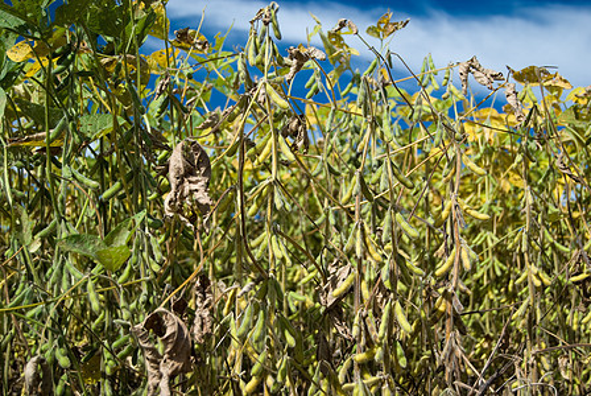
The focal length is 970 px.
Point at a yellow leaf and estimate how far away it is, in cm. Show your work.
Location: (530, 75)
Endpoints: (513, 77), (549, 73)
Size in pixels = √((549 − 513)² + (77 − 73)²) = 36 px
True size ≈ 5.5 cm
Distance from the camera = focal length × true size ÷ size in pixels = 970 × 5.5 ÷ 36 = 148.2 cm
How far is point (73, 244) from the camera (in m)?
1.020
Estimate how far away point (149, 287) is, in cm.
107.7
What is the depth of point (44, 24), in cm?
110.4
